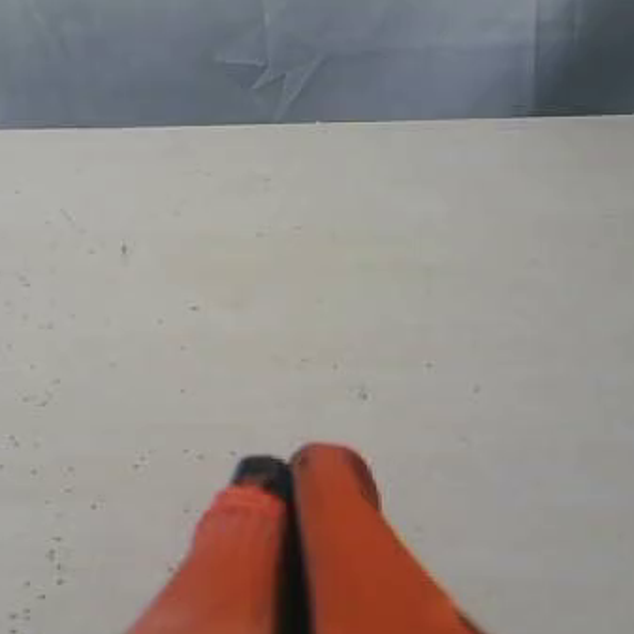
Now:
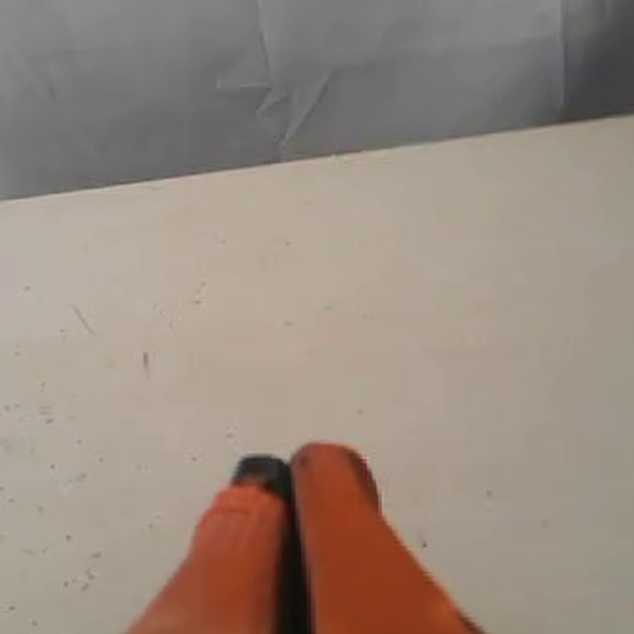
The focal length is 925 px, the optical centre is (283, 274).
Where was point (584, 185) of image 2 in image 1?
[542, 151]
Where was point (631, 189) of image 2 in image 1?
[585, 157]
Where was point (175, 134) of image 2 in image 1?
[171, 100]
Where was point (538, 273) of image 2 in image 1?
[493, 209]
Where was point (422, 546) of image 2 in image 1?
[361, 390]
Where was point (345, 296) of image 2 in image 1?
[313, 214]
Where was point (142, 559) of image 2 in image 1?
[99, 384]
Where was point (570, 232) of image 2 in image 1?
[526, 183]
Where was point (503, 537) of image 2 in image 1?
[435, 388]
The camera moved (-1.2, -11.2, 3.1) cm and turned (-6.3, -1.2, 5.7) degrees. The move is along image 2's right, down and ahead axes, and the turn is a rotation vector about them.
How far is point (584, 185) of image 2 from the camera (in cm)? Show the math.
Match in image 1: (542, 151)
Lens distortion: small
With the camera's turn undone = (542, 151) rotated by (6.3, 1.2, -5.7) degrees = (550, 17)
Parallax in y = 17 − 185 = -168 px
Pixels from centre = 17 − 274 = -257 px
Depth = (focal length × move down − pixels from centre × move ahead) ÷ parallax = (925 × (-11.2) − (-257) × 3.1) ÷ (-168) = (-10360 − (-796.7)) ÷ (-168) = -9563.3 ÷ (-168) = 56.9 cm
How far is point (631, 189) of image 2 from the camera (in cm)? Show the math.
Match in image 1: (585, 157)
Lens distortion: small
With the camera's turn undone = (585, 157) rotated by (6.3, 1.2, -5.7) degrees = (595, 19)
Parallax in y = 19 − 189 = -170 px
Pixels from centre = 19 − 274 = -255 px
Depth = (focal length × move down − pixels from centre × move ahead) ÷ parallax = (925 × (-11.2) − (-255) × 3.1) ÷ (-170) = (-10360 − (-790.5)) ÷ (-170) = -9569.5 ÷ (-170) = 56.3 cm
